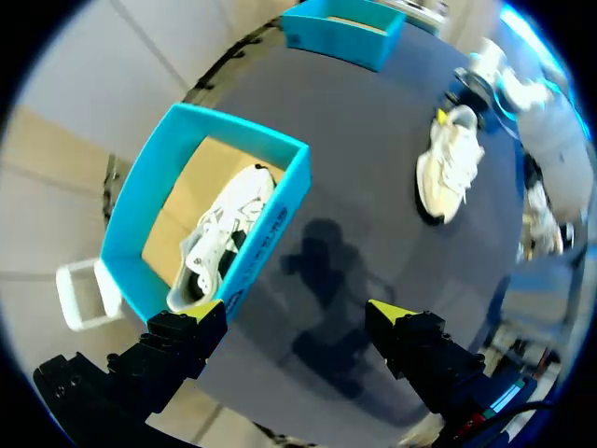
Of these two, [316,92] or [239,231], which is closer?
[239,231]

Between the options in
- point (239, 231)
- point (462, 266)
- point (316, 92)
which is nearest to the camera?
point (239, 231)

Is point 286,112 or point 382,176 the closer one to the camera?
point 382,176

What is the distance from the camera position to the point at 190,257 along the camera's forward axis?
0.894 ft

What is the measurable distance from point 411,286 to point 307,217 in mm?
254

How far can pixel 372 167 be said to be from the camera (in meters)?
0.370

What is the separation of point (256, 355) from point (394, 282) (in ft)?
1.054

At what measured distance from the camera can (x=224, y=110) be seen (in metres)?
0.419

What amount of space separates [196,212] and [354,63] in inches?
23.14

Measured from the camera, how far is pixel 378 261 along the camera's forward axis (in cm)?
35.0

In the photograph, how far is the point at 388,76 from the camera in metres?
0.394

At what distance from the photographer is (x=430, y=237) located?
34.4cm

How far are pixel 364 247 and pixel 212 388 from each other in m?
0.510

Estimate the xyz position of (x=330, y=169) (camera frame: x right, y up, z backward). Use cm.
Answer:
(6.7, 11.8, -37.7)

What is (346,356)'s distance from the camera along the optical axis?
33.5cm

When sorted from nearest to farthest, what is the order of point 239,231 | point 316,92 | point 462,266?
point 239,231 < point 462,266 < point 316,92

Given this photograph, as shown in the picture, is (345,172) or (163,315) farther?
(345,172)

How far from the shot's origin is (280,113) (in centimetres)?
40.2

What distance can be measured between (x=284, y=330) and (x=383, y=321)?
31.9 centimetres

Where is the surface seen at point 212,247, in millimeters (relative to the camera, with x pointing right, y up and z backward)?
(-127, -29, -276)

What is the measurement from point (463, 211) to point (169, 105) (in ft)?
6.325

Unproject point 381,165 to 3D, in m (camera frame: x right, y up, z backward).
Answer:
(0.174, 0.130, -0.369)

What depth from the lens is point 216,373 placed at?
35.1 centimetres
